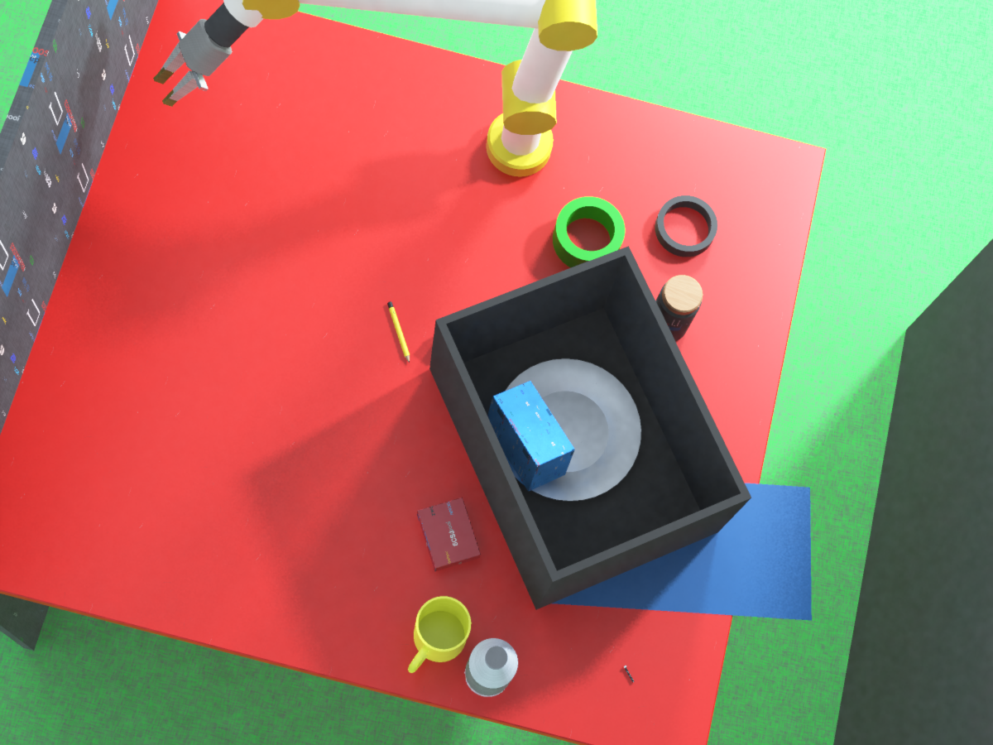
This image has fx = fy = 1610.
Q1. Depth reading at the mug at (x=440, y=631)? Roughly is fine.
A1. approximately 2.3 m

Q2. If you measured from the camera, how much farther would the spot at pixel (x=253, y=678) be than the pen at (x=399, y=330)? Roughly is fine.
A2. approximately 0.5 m

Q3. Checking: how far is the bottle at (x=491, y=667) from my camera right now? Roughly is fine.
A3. approximately 2.2 m

